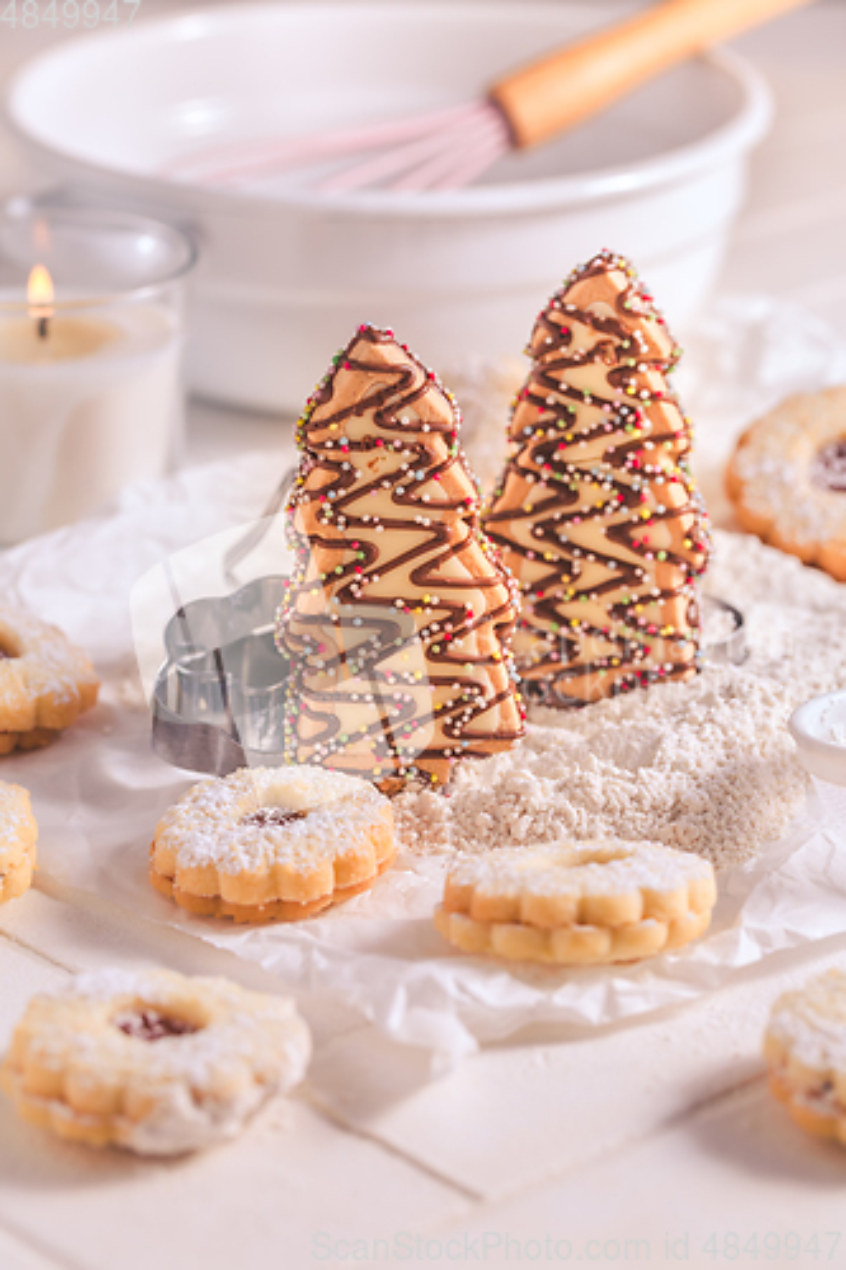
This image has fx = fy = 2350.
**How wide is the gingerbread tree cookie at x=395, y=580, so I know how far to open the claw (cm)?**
~4.1 cm

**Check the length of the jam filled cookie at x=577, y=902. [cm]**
~4.7 cm

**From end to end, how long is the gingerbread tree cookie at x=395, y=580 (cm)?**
~8.5 cm

